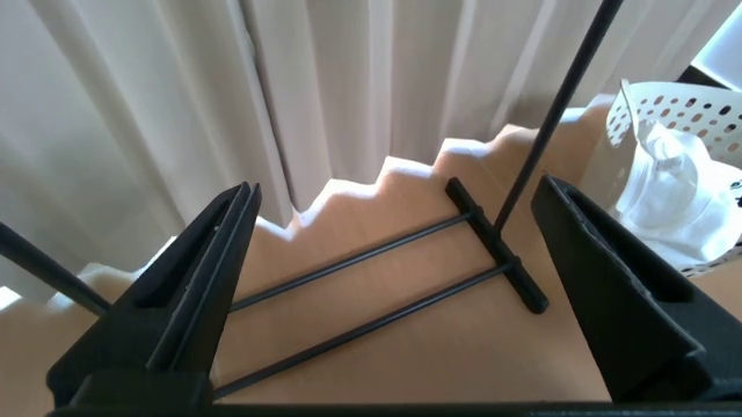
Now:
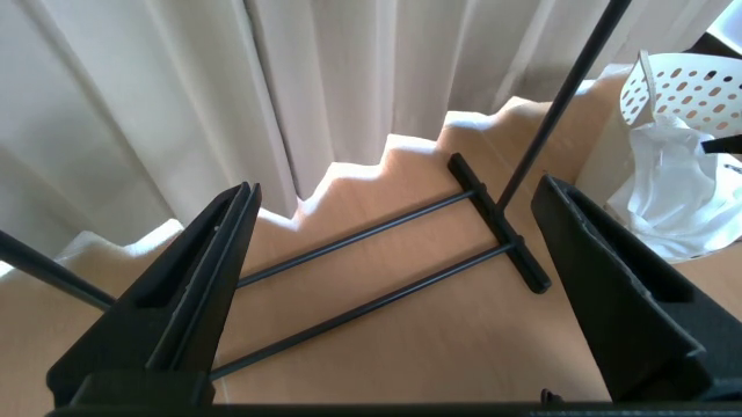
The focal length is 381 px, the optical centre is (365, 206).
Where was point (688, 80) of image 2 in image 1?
[670, 107]
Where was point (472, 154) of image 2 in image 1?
[469, 179]
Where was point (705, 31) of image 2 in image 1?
[689, 64]
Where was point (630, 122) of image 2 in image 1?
[617, 146]
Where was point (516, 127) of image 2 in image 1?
[511, 154]
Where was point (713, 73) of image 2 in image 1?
[694, 100]
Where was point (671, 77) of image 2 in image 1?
[655, 104]
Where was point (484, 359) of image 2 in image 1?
[484, 379]
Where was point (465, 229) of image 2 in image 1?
[463, 252]
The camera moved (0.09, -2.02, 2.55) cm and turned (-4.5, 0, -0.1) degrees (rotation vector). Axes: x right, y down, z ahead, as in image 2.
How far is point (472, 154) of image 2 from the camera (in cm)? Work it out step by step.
Same point in image 1: (469, 179)
Lens distortion: small
Corrected for the turn = (469, 179) rotated by (4.5, 0, 0.1) degrees = (470, 149)
Parallax in y = 149 - 154 = -5 px, too small to triangulate
Depth ≈ 107.4 cm
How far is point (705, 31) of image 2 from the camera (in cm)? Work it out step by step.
Same point in image 1: (689, 64)
Lens distortion: small
Corrected for the turn = (689, 64) rotated by (4.5, 0, 0.1) degrees = (700, 29)
Parallax in x = 700 - 705 = -5 px, too small to triangulate
Depth ≈ 120.5 cm
